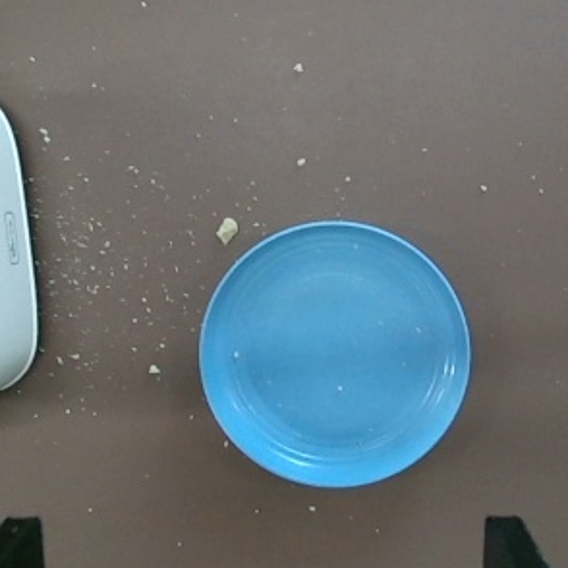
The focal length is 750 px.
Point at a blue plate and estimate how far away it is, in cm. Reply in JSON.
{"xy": [335, 339], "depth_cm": 56.3}
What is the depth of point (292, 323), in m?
0.562
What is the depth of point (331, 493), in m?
0.580
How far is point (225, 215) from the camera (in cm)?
56.5
